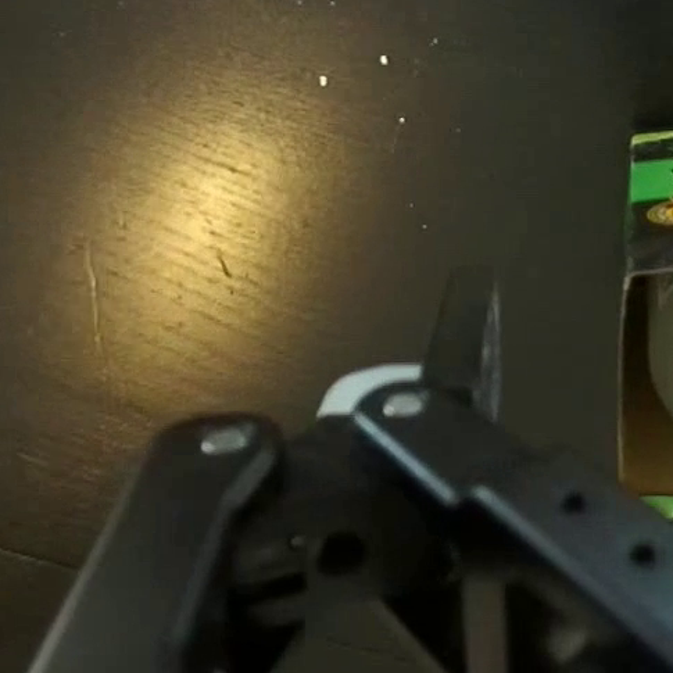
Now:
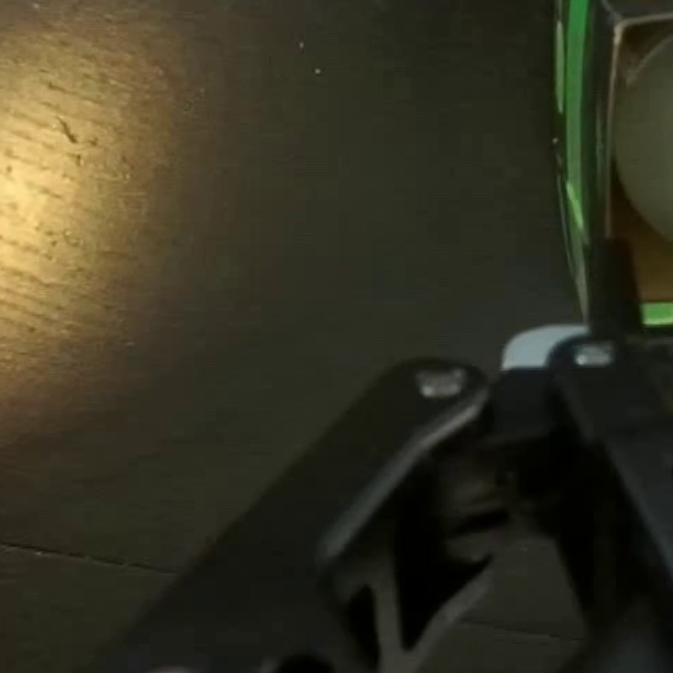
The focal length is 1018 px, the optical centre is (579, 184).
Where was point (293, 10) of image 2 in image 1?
[406, 175]
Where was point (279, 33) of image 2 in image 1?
[394, 194]
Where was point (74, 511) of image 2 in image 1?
hidden
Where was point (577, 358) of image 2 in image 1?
on the gripper
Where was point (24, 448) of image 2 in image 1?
hidden
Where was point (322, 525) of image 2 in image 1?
on the gripper
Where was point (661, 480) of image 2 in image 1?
on the gripper
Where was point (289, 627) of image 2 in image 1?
on the gripper
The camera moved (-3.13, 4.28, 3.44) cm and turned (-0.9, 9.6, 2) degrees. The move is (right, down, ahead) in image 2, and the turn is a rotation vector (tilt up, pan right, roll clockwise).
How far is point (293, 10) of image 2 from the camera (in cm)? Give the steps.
In image 1: (406, 175)
Lens distortion: small
Without the rotation = (406, 175) rotated by (0.9, -9.6, -2) degrees = (223, 168)
Shift in y = 168 - 10 = 158 px
Pixels from centre = 168 - 184 = -16 px
Depth = (focal length * move down - pixels from centre * move ahead) / shift = (1018 * 4.28 - (-16) * 3.44) / 158 = (4357.04 - (-55.04)) / 158 = 4412.08 / 158 = 27.9 cm
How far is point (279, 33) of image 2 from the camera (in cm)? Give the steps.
In image 1: (394, 194)
Lens distortion: small
Without the rotation = (394, 194) rotated by (0.9, -9.6, -2) degrees = (211, 188)
Shift in y = 188 - 33 = 155 px
Pixels from centre = 188 - 184 = 4 px
Depth = (focal length * move down - pixels from centre * move ahead) / shift = (1018 * 4.28 - 4 * 3.44) / 155 = (4357.04 - 13.76) / 155 = 4343.28 / 155 = 28.0 cm
